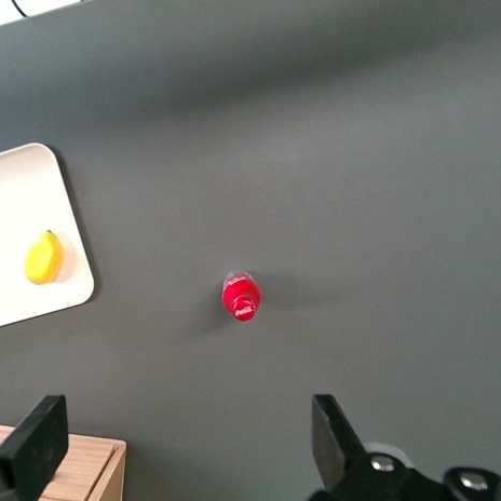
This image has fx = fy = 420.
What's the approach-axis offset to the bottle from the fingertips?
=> 361 mm
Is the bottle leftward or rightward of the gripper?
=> right
